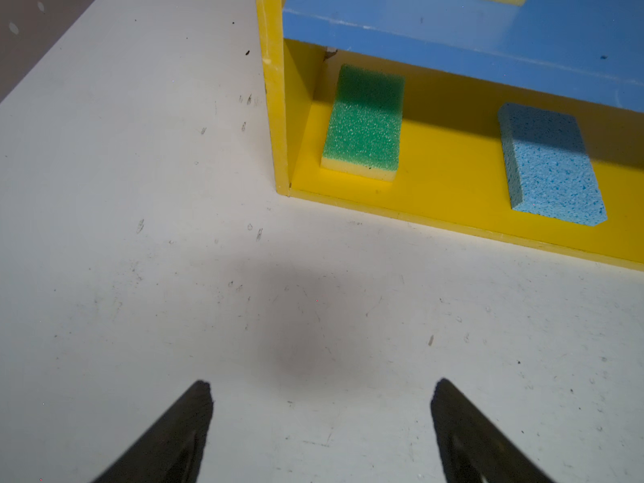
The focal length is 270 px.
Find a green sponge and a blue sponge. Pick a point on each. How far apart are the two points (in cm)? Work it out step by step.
Green sponge: pixel (366, 122), depth ≈ 25.1 cm
Blue sponge: pixel (551, 177), depth ≈ 24.9 cm
Gap across the image ≈ 17.7 cm
Depth gap = 25.1 - 24.9 = 0.2 cm
Distance = √(gap across the image² + depth gap²) = √(17.7² + 0.2²) = 17.7 cm
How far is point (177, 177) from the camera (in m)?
0.25
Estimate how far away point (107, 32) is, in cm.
32.6
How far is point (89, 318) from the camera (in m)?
0.20
